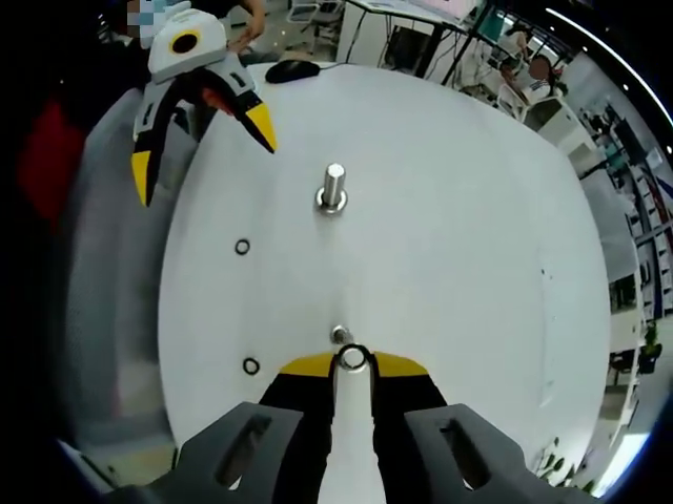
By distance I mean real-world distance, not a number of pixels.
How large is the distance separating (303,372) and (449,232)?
0.848 ft

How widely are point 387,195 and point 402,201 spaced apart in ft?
0.067

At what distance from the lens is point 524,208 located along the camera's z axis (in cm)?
31.9

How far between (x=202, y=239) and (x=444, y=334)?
11.99 inches

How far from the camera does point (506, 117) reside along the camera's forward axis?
16.83 inches

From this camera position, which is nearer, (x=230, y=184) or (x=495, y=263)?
(x=230, y=184)

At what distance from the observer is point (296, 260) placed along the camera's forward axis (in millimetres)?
233

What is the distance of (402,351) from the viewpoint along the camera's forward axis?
22.2 cm

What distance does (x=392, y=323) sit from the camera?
9.00 inches

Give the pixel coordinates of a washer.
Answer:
(353,357)

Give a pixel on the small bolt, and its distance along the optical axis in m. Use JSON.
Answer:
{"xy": [339, 333], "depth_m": 0.214}

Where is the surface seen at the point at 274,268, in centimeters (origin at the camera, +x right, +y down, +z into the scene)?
(-7.3, 1.2, 22.8)

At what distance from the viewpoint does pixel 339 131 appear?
29.4 cm

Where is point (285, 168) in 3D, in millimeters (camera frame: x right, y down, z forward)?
(-75, -114, 263)

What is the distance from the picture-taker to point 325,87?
0.328 meters

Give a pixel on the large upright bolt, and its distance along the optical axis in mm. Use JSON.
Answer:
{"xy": [331, 190], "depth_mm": 213}

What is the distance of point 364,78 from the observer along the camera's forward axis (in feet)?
1.164

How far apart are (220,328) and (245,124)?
204 mm

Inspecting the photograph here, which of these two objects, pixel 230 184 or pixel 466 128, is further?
pixel 466 128

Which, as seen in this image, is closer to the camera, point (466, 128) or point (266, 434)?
point (266, 434)
